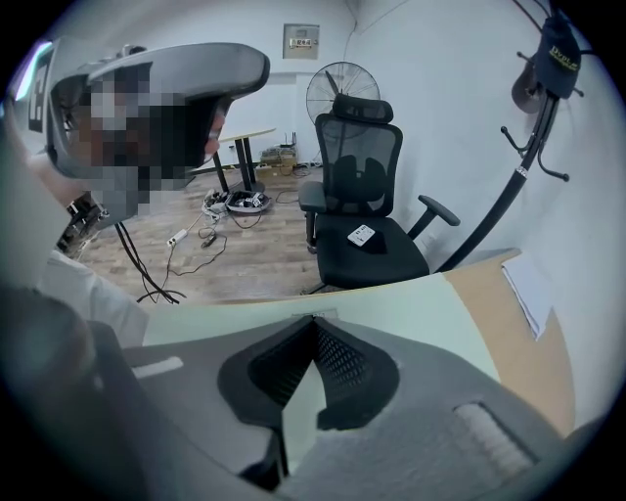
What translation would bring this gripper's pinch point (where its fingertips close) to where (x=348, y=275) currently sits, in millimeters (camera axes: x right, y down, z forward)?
(136, 61, 437)

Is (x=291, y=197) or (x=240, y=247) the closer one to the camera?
(x=240, y=247)

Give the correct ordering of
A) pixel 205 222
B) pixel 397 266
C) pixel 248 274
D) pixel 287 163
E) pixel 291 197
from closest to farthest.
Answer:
pixel 397 266, pixel 248 274, pixel 205 222, pixel 291 197, pixel 287 163

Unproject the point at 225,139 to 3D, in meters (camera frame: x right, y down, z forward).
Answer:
(-0.715, -0.851, 0.936)

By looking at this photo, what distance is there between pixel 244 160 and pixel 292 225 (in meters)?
0.87

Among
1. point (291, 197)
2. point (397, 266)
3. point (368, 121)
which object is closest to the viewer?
point (397, 266)

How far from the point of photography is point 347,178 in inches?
29.96

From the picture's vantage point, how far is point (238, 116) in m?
1.56

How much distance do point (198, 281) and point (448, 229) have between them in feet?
5.51

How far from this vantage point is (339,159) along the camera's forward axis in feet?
2.38

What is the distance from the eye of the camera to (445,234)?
66.9 cm

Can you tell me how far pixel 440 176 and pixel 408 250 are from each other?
1.630 ft

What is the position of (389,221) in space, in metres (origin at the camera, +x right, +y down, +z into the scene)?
(0.436, -0.137, 0.798)

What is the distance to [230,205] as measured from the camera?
133.3cm

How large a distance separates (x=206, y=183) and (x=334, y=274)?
8.097 feet

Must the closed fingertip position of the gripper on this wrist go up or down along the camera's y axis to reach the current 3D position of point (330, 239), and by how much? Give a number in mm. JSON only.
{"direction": "up", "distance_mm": 80}

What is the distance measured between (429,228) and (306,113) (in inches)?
84.71

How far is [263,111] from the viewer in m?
1.59

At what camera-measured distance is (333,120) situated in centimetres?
64.9

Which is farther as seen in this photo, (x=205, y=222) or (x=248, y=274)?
(x=205, y=222)

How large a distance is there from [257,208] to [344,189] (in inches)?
38.33

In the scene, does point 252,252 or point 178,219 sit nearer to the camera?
point 252,252

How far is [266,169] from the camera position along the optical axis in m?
2.01

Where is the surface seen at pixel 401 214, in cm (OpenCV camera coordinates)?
(68.2, -23.8, 105.2)

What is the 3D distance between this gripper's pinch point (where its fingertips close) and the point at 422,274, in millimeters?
653

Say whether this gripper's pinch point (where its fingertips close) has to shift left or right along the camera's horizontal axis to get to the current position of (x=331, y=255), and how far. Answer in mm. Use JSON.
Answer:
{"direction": "right", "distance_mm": 75}

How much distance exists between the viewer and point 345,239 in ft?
2.21
